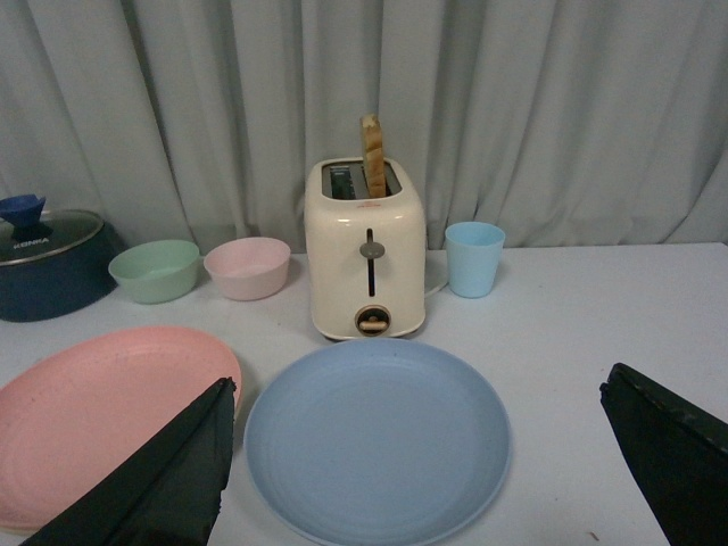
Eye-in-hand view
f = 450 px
> Point (651, 319) is how far from the blue plate seen at (378, 439)?
1: 6.8 inches
2: 15.1 inches
3: 10.2 inches
4: 4.6 inches
2
> Along the viewing direction, how far away is the blue plate seen at (378, 439)?
1: 10.8 inches
2: 23.2 inches
3: 7.4 inches
4: 15.9 inches
4
> Find the difference in distance from the camera, point (440, 187) versus point (488, 481).
1: 42.1 inches
2: 22.5 inches
3: 12.1 inches
3
> How far from the camera would you say point (651, 319) is?
1: 21.8 inches
2: 36.5 inches
3: 61.3 inches
1
